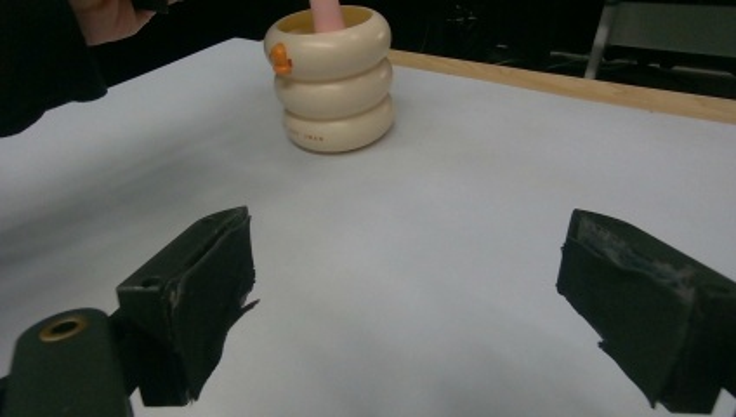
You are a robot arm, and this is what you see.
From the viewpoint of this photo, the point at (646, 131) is twelve inches away.
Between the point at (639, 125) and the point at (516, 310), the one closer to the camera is the point at (516, 310).
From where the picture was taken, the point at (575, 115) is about thirteen inches away.
